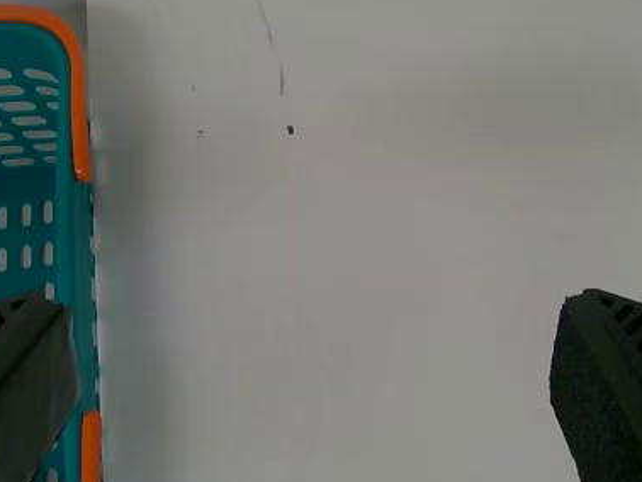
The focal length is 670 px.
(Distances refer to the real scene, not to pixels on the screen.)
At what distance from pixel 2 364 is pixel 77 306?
27.8 cm

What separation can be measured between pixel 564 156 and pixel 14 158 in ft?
1.40

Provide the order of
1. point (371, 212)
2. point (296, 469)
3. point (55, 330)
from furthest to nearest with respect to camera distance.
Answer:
point (371, 212) > point (296, 469) > point (55, 330)

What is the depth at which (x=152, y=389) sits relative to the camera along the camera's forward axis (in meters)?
0.39

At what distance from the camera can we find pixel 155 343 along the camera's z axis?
0.40 metres

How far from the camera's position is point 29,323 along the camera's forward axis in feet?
0.34

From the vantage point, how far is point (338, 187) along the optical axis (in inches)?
16.68

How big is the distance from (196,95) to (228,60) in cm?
3.3

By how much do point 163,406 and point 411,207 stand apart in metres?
0.19

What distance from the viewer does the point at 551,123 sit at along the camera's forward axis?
0.43m

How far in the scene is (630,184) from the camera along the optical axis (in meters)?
0.42

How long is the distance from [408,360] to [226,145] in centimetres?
18.0

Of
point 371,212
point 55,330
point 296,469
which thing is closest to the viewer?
point 55,330

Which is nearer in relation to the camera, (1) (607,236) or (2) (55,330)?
(2) (55,330)

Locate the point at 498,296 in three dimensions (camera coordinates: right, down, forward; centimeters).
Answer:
(10.9, 3.4, 39.9)

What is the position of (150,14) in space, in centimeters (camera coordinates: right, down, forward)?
(-11.7, -15.6, 46.5)

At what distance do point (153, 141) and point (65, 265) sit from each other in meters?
0.11

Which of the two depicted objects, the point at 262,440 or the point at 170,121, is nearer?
the point at 262,440

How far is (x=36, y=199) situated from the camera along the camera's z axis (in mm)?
577

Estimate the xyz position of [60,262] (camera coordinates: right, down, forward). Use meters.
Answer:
(-0.138, 0.011, 0.360)

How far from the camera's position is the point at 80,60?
15.20 inches

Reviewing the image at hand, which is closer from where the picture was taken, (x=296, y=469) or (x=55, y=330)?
(x=55, y=330)

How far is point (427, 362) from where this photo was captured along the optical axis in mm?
390
